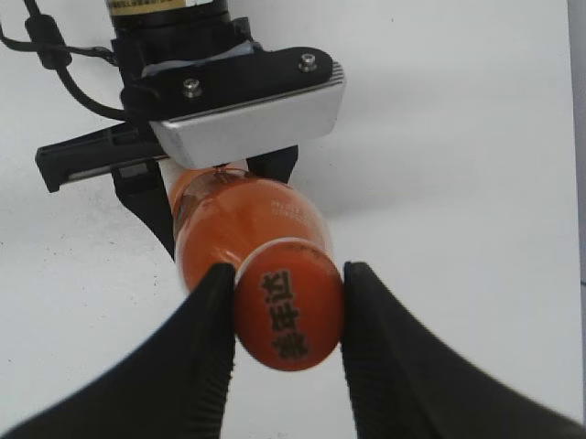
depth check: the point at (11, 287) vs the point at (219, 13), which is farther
Checking the point at (11, 287) against the point at (219, 13), the farther from the camera turns out to be the point at (11, 287).
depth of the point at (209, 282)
The camera is separated from the point at (209, 282) by 0.104 m.
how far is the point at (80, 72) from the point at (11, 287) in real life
The real-world distance between the point at (11, 287) and the point at (80, 72) is approximately 0.157 m.
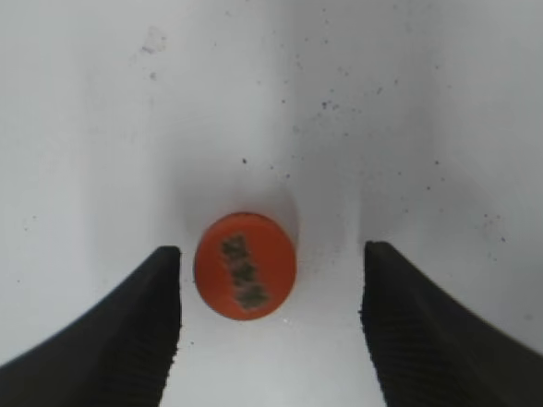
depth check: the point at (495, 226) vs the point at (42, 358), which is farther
Checking the point at (495, 226) against the point at (42, 358), the farther from the camera turns out to be the point at (495, 226).
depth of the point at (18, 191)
The camera is separated from the point at (18, 191) by 0.151 m.
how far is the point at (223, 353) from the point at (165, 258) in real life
The real-world distance between the point at (165, 258) and the point at (223, 353) is approximately 0.057 m.
